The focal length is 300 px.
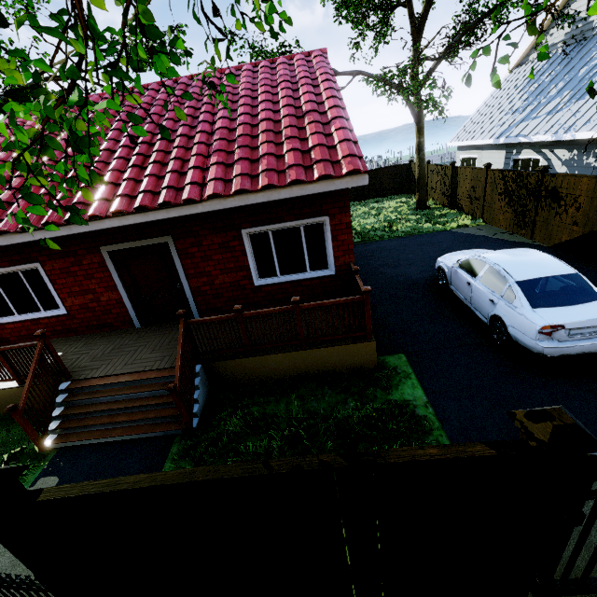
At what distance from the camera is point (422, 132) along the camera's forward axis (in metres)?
15.8

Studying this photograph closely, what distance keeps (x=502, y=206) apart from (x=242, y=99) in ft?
36.2

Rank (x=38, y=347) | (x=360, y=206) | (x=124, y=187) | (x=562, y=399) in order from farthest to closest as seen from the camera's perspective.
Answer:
(x=360, y=206)
(x=124, y=187)
(x=38, y=347)
(x=562, y=399)

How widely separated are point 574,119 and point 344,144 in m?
10.4

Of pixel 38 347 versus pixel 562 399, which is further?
pixel 38 347

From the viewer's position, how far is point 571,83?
11938 mm

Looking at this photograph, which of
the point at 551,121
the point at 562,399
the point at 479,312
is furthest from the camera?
the point at 551,121

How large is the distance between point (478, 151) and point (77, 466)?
21104 millimetres

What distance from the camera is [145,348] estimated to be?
272 inches

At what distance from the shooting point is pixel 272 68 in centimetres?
910

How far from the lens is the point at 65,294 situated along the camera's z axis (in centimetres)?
757

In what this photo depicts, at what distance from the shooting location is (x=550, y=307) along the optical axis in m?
5.38

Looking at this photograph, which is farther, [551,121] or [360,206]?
[360,206]

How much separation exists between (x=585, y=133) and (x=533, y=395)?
33.5ft

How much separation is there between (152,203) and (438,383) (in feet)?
21.7

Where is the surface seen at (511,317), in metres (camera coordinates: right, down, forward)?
(4.05, 0.36, 5.67)

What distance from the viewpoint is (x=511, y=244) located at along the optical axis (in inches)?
430

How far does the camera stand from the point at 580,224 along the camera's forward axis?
29.4 ft

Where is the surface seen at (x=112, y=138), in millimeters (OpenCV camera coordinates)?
(-4812, -4137, 7719)

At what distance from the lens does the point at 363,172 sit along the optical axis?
5.71 m

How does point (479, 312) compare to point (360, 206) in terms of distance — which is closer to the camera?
point (479, 312)

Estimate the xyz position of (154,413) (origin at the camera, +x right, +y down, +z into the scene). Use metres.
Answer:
(-2.73, 2.18, 5.64)

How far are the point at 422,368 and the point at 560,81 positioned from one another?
599 inches
